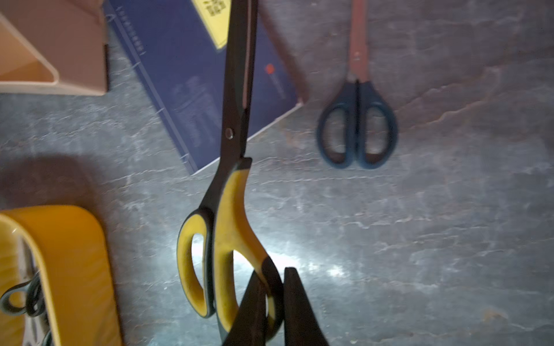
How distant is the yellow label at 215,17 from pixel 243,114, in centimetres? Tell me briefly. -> Straight-line distance, pixel 243,114 to the yellow label at 215,17: 14.4 centimetres.
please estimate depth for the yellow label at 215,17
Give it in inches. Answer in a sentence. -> Measured from the camera, the yellow label at 215,17 is 6.8 inches away.
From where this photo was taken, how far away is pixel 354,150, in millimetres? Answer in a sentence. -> Pixel 354,150 lies at roughly 171 millimetres from the camera.
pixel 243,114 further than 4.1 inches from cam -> no
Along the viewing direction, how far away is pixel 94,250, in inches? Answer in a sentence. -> From the viewpoint of this photo, pixel 94,250 is 8.6 inches away.
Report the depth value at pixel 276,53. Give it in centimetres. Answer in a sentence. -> Pixel 276,53 has a depth from the camera of 16.6 centimetres.
